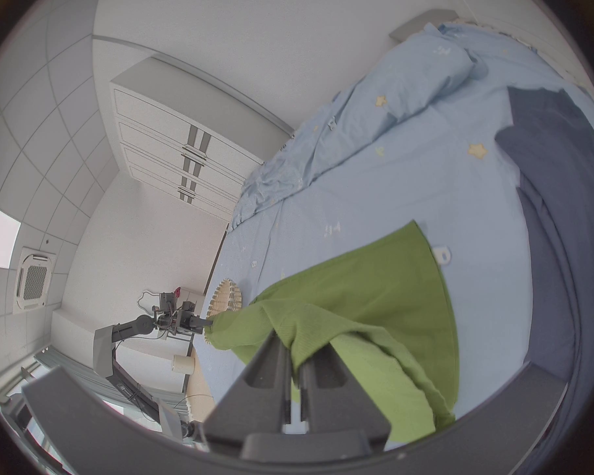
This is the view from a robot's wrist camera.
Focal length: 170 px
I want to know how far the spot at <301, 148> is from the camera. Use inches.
25.1 in
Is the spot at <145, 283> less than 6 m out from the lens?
Yes
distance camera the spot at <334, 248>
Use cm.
37.1 cm
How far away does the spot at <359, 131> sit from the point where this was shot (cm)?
40.6 cm
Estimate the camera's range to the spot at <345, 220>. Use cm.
37.8 cm
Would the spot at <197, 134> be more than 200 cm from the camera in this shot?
No
